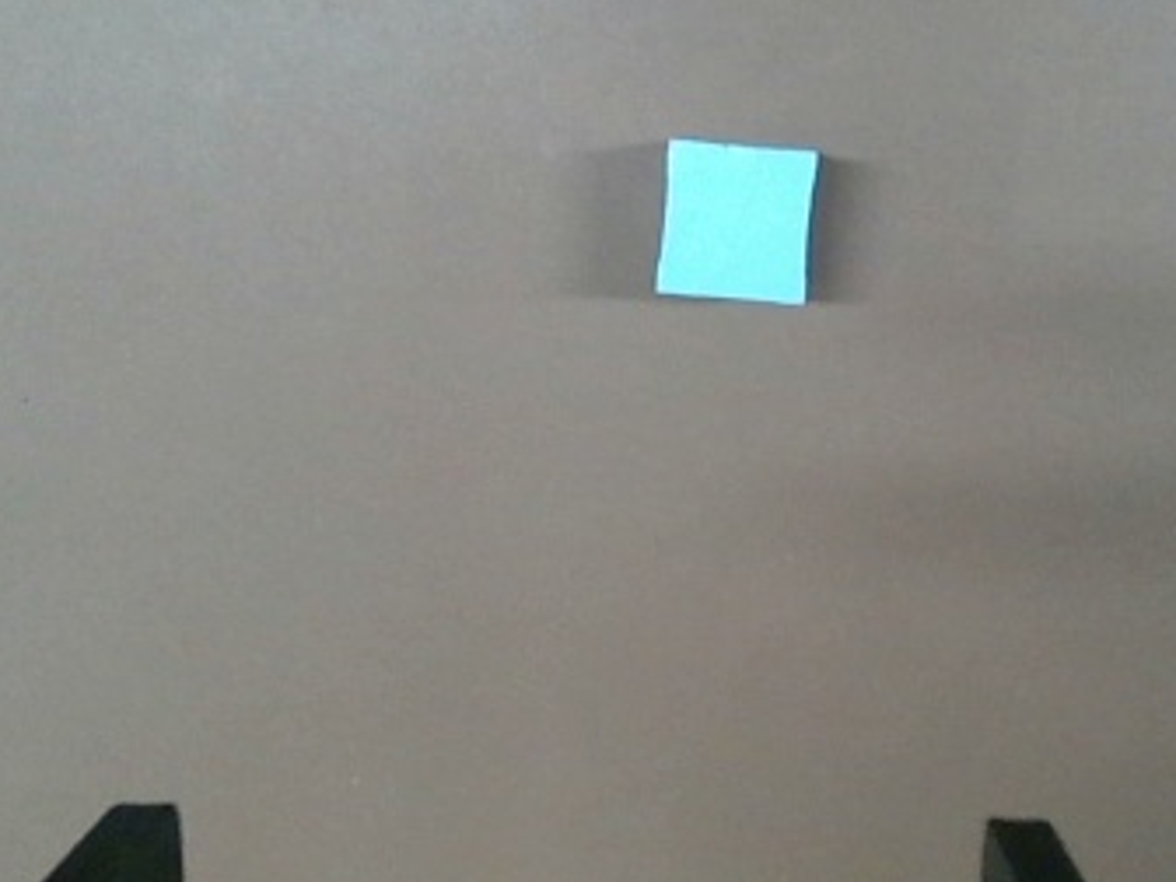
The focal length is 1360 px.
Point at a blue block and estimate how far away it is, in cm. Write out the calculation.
Pixel: (740, 201)
Edge pixels: (730, 300), (742, 150)
Size in pixels = sqrt((742 - 730)**2 + (300 - 150)**2) = 150 px
Real size ~ 5.9 cm
Distance from the camera = focal length * real size / size in pixels = 1360 * 5.9 / 150 = 53.5 cm
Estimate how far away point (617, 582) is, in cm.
62.8
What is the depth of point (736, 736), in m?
0.64
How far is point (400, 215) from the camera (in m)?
0.60
